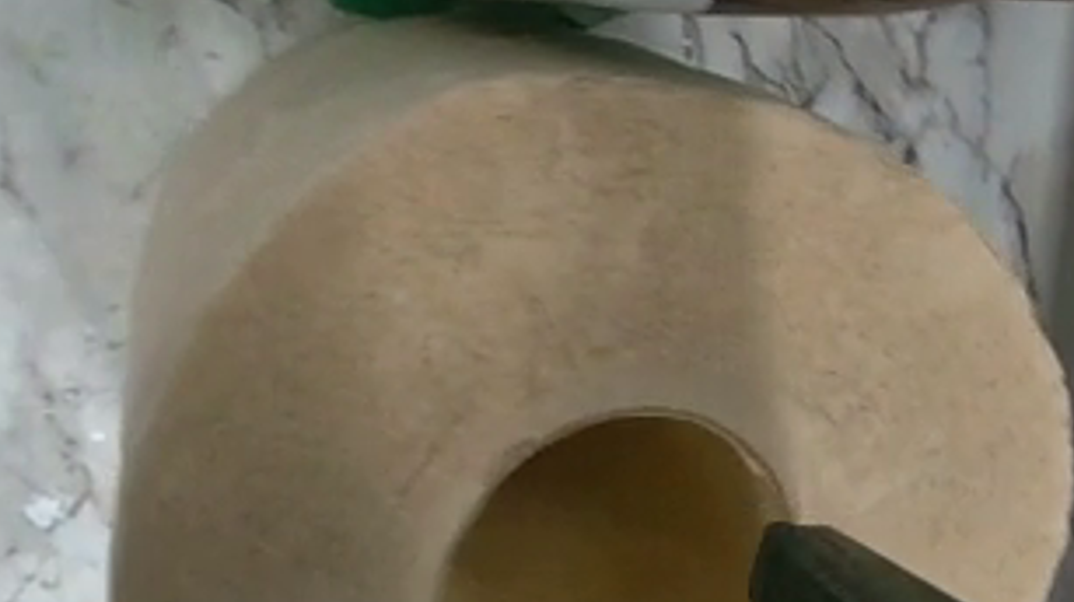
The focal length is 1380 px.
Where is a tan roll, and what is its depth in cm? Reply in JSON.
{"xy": [509, 320], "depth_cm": 13.9}
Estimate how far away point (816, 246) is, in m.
0.14
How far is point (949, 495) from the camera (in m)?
0.15
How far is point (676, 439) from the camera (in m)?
0.16
